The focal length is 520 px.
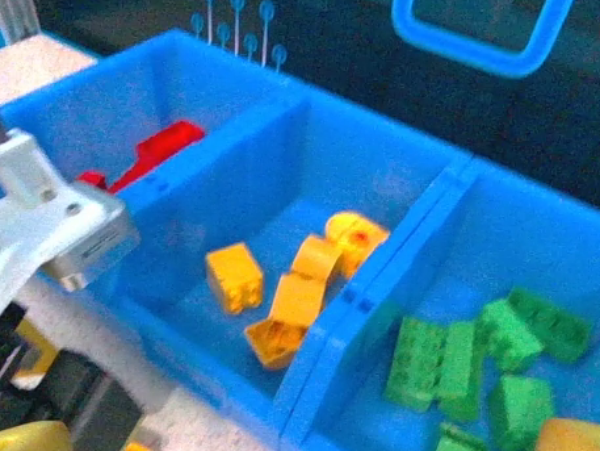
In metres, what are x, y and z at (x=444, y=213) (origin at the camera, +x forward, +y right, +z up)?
(0.338, 0.094, 0.007)

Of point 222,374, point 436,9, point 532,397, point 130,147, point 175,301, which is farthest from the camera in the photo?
point 130,147

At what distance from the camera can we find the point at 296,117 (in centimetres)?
42.7

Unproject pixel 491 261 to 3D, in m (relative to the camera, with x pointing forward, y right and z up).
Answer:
(0.407, 0.152, -0.028)

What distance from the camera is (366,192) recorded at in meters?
0.445

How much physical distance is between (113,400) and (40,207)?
92mm

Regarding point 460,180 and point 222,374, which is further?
point 460,180

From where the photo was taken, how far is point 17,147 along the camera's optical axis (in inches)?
8.62

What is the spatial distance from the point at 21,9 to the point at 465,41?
61.2 centimetres

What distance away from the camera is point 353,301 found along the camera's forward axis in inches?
10.96

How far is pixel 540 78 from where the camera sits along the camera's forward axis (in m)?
0.409

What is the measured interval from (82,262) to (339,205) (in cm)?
28.1

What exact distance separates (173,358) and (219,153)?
144 mm

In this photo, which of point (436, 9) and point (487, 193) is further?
point (436, 9)

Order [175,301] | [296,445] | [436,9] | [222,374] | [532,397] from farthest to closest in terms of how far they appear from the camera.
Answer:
[436,9] > [175,301] > [532,397] > [222,374] > [296,445]

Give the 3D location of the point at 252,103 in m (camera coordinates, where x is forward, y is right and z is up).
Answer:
(0.465, -0.042, 0.108)

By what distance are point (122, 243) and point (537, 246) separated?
0.292 meters

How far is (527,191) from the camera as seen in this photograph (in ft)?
1.186

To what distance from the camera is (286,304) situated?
1.113 ft

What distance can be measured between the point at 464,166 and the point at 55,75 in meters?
0.511

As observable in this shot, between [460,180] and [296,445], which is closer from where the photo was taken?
[296,445]

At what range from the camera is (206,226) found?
387mm

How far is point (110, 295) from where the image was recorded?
0.327 meters
